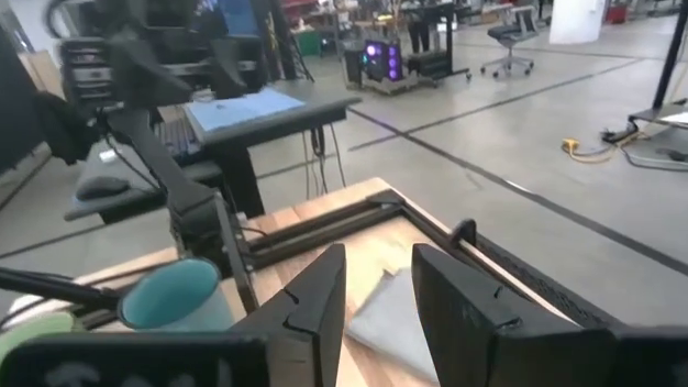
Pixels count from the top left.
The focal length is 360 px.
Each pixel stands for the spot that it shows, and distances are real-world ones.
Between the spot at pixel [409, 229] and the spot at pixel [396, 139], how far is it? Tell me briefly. Best guess: 279 centimetres.
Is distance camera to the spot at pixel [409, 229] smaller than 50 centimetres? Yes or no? No
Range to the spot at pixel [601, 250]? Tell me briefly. Maybe 174 centimetres.
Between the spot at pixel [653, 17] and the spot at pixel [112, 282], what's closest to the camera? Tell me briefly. The spot at pixel [112, 282], I think.
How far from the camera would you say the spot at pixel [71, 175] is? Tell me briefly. Roughly 384 centimetres.
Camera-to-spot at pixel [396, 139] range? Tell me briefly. Somewhere near 338 centimetres.
